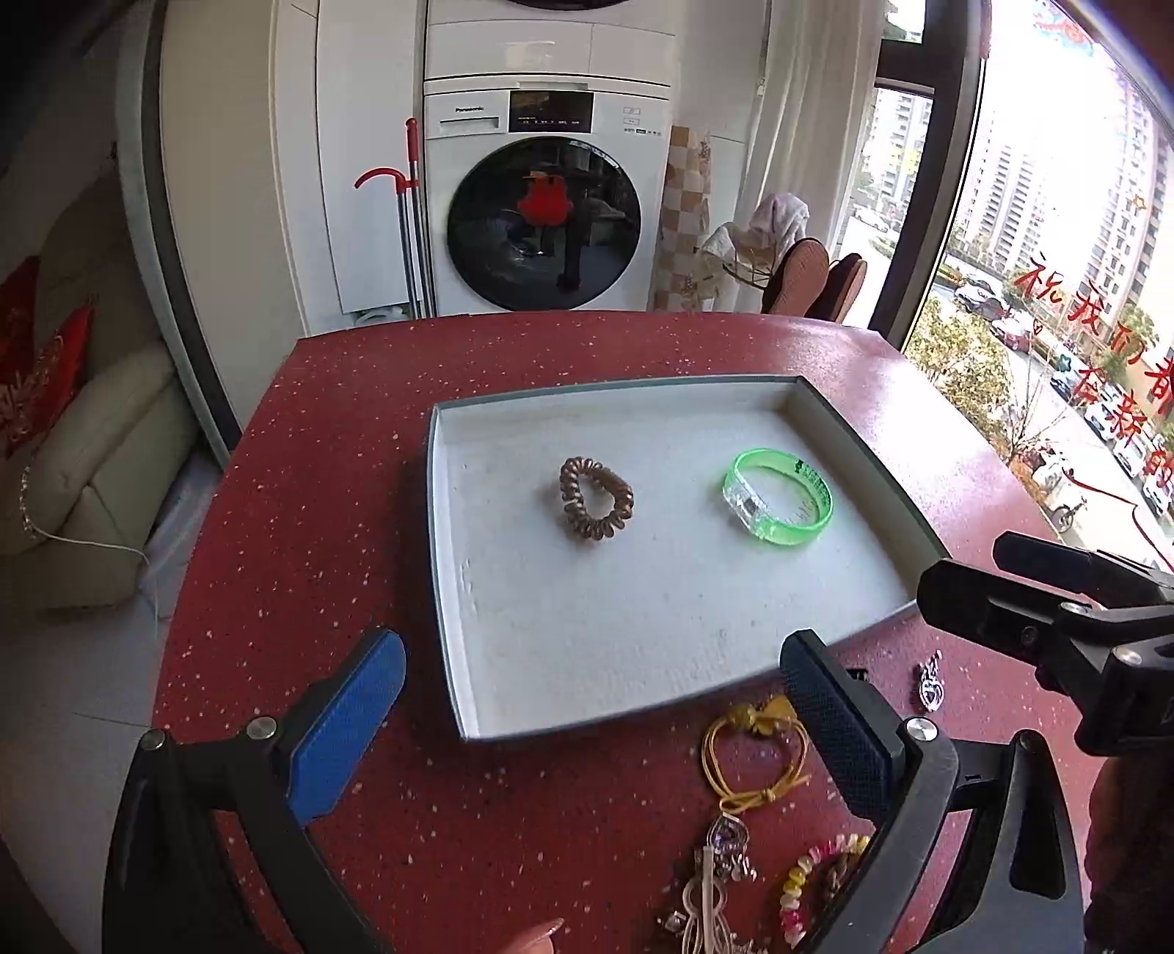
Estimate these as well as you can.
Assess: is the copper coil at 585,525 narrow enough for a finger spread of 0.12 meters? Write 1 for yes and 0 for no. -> 1
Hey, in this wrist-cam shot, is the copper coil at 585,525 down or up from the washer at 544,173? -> down
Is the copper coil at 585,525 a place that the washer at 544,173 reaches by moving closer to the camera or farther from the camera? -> closer
